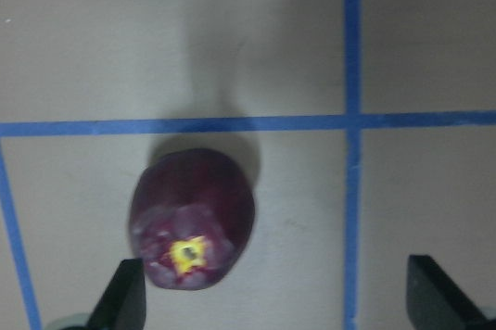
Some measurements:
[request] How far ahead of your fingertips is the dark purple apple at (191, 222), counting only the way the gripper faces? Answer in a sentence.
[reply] The gripper's remaining advance to be level with the dark purple apple at (191, 222) is 0.064 m.
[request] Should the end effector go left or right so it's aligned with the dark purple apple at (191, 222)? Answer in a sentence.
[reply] From the hand's current position, the dark purple apple at (191, 222) is to the left.
